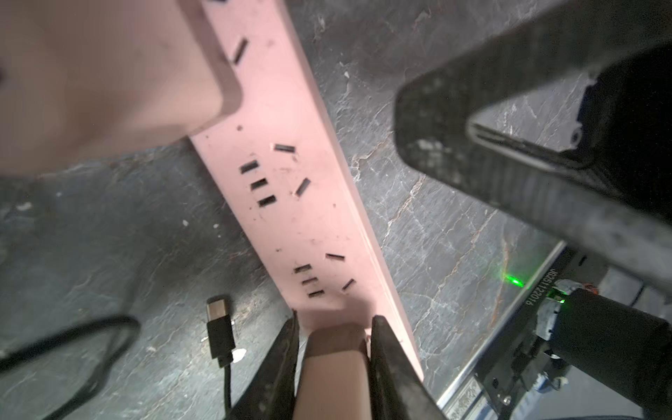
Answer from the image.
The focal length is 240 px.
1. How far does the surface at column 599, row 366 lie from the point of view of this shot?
17.6 cm.
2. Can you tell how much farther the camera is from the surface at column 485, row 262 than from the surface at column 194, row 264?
8.1 cm.
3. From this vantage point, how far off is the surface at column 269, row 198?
8.2 cm.
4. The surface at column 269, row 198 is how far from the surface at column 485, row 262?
18.1 cm.
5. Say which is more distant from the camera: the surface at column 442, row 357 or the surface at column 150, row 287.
The surface at column 442, row 357.
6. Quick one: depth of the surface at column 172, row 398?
10.7 cm.
